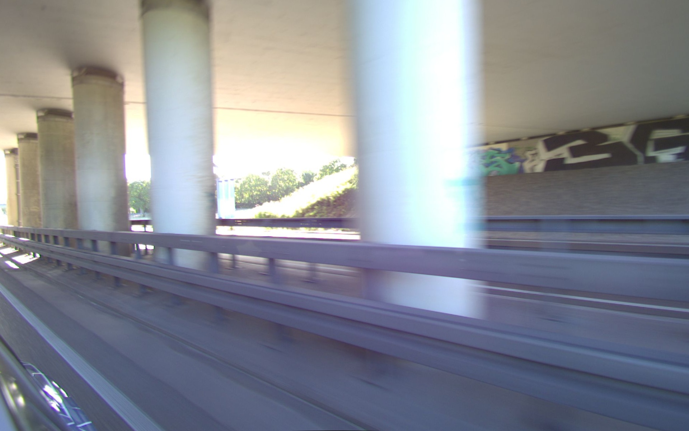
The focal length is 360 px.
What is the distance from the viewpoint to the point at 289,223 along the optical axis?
7.16 m

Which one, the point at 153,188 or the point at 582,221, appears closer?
the point at 582,221

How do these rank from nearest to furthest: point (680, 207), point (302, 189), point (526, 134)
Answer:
point (680, 207)
point (526, 134)
point (302, 189)

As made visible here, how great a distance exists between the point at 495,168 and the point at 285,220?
22325 millimetres

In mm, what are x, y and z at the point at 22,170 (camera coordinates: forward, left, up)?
(17011, 15074, 2015)

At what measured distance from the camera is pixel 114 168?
34.0 feet

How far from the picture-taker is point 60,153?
1368 centimetres

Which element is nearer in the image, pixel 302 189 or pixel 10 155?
pixel 10 155

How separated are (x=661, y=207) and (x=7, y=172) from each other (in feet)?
92.0

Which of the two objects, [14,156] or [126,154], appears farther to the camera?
[14,156]

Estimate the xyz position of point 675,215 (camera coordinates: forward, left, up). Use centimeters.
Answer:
(360, -338, -1)

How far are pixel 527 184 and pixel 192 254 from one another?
855 inches

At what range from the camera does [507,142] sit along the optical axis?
992 inches

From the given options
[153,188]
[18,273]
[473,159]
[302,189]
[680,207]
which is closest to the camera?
[680,207]

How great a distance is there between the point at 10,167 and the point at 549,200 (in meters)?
30.9

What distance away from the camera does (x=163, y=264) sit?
9.65m

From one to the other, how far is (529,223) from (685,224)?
691 inches

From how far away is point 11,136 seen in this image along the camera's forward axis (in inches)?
688

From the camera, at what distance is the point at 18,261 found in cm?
1307

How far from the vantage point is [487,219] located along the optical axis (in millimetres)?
21309

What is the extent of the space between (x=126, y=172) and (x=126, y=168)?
0.14m

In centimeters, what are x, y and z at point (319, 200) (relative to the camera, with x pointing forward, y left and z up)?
(3298, 184, 119)

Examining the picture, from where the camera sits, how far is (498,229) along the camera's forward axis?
20.2m
